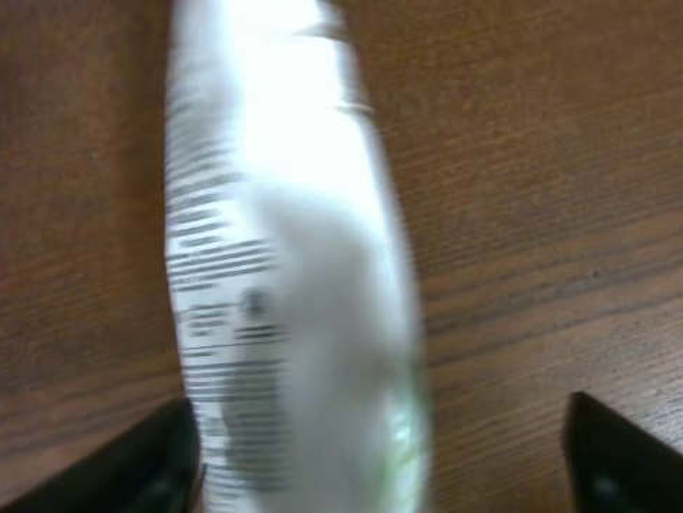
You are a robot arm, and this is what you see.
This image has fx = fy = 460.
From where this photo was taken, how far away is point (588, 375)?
about 0.144 metres

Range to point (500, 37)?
about 0.156 metres

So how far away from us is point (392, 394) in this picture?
about 0.133 metres

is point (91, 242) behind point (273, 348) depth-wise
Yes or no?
yes

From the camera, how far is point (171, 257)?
about 0.147 metres

